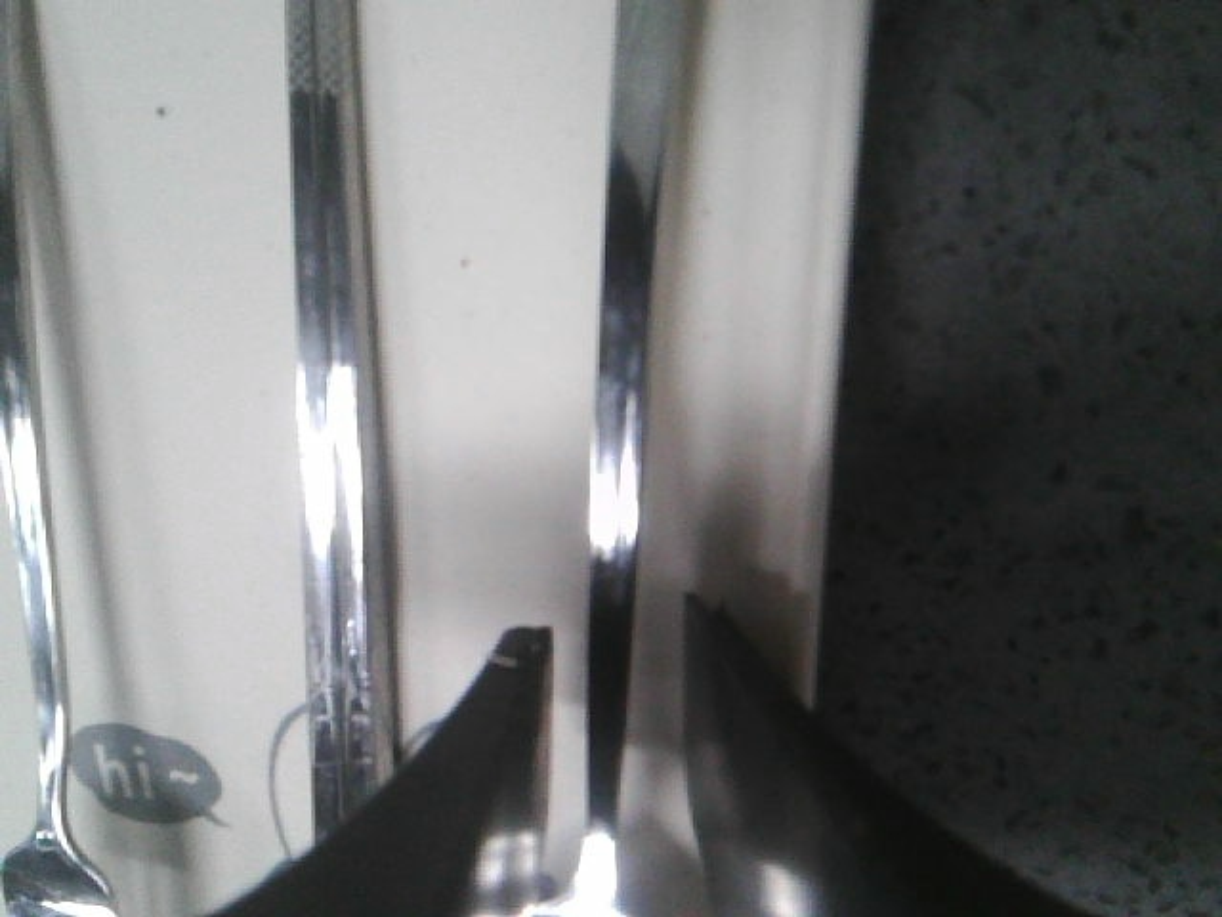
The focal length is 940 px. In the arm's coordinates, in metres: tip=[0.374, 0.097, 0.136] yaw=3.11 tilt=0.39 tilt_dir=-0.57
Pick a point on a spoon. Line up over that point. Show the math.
Spoon: pixel (48, 877)
Where the gripper would land: (664, 648)
Error right in the picture: about -0.111 m
Error up in the picture: about -0.052 m
Picture right, in the arm's axes = (cos(yaw), sin(yaw)) = (cos(3.11), sin(3.11)) = (-1.000, 0.032)
Picture up, in the arm's axes = (-sin(yaw), cos(yaw)) = (-0.032, -1.000)
Move = error right * picture right + error up * picture up = -0.111 * (-1.000, 0.032) + (-0.052) * (-0.032, -1.000) = (0.113, 0.048) m
Target = tip + move = (0.374, 0.097) + (0.113, 0.048) = (0.487, 0.145) m
Distance to move = sqrt(0.113^2 + 0.048^2) = 0.123 m
Lined up to begin with (within 0.02 m)? 0.123 >= 0.02, so no
